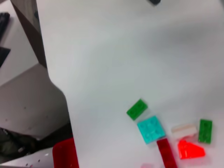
1. The surface at [20, 144] is how far from the cyan block near [151, 129]? Answer in inches.
35.3 inches
2. how far is the surface at [194, 160] from the surface at [129, 109] in real life
Answer in inches.
4.5 inches
3. From where the camera is, is the surface at [129, 109] the more distant one compared to the surface at [36, 141]?
no
4. Given the surface at [198, 124] and the surface at [96, 39], return the one farther from the camera.
the surface at [96, 39]
5. Of the cyan block near [151, 129] and the surface at [20, 144], which sits deeper in the scene?
the surface at [20, 144]
6. Need to know if the surface at [194, 160] is further from the camera than the surface at [100, 89].
no
7. Distance, the surface at [100, 89] to the surface at [96, 39]? Answer in inches.
4.1 inches
